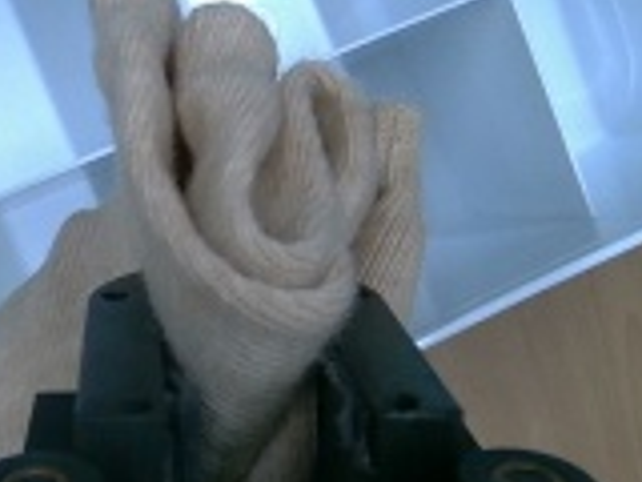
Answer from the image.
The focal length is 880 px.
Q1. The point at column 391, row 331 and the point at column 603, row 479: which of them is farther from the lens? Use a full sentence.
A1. Of the point at column 391, row 331 and the point at column 603, row 479, the one farther from the camera is the point at column 603, row 479.

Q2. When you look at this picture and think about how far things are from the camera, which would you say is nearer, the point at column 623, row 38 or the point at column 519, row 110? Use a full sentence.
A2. The point at column 623, row 38 and the point at column 519, row 110 differ in depth, and the closer of them is the point at column 519, row 110.

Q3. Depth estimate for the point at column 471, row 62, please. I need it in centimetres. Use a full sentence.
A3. The distance from the camera to the point at column 471, row 62 is 23.7 cm.

